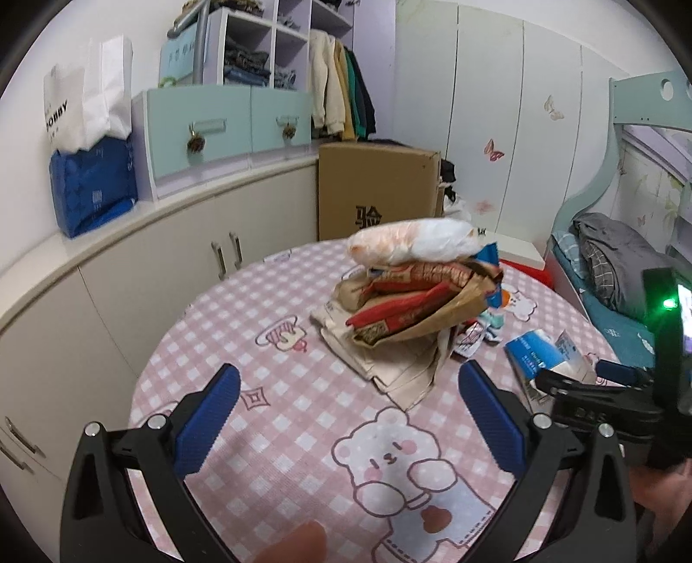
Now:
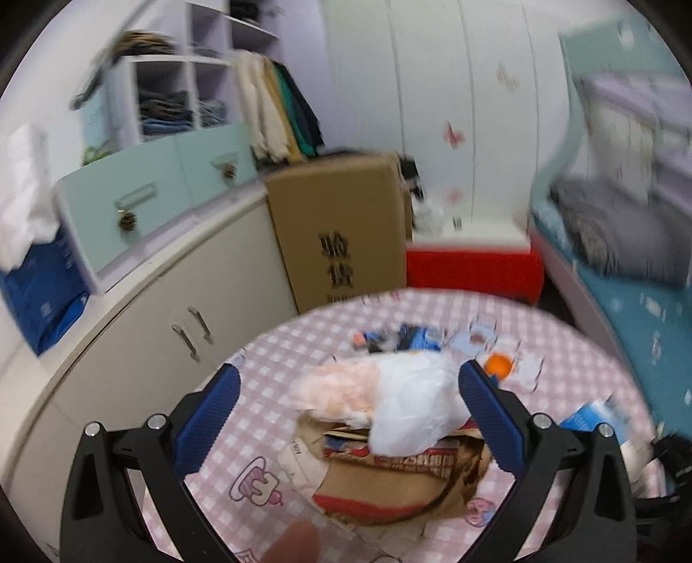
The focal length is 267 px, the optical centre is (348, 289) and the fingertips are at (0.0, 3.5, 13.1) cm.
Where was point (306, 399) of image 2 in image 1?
[362, 240]
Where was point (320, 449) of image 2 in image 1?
[355, 297]
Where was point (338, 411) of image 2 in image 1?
[386, 248]
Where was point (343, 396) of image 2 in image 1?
[391, 238]
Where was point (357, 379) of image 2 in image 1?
[403, 227]
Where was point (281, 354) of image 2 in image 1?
[311, 263]
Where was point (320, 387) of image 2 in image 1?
[374, 232]
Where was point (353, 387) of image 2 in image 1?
[399, 232]
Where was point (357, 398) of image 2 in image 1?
[402, 238]
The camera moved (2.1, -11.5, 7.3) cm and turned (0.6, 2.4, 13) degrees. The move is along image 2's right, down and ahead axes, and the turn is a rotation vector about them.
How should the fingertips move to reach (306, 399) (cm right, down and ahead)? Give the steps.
Same point in image 1: (362, 240)
Lens distortion: small
With the camera's turn undone = (362, 240) rotated by (-0.6, -2.4, -13) degrees = (340, 242)
Parallax in y = 242 - 399 = -157 px
Pixels from centre = 242 - 289 = -47 px
Depth = (focal length * move down - pixels from centre * move ahead) / parallax = (267 * (-11.5) - (-47) * 7.3) / (-157) = (-3070.5 - (-343.1)) / (-157) = -2727.4 / (-157) = 17.4 cm
Right of the camera ~ -2.9 cm
Down from the camera ~ 7.6 cm
Offset = (right, down, depth) - fingertips = (-2.9, 7.6, 17.4) - (0.0, 3.5, 13.1) = (-2.9, 4.1, 4.3) cm
Would the fingertips close on that exact spot? no
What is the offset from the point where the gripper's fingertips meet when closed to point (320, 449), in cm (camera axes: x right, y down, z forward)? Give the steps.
Same point in image 1: (355, 297)
Lens distortion: too large to triangulate
Depth ~ 18.3 cm
Right of the camera ~ -2.2 cm
Down from the camera ~ 12.6 cm
Offset = (right, down, depth) - fingertips = (-2.2, 12.6, 18.3) - (0.0, 3.5, 13.1) = (-2.2, 9.1, 5.2) cm
Would the fingertips close on that exact spot? no
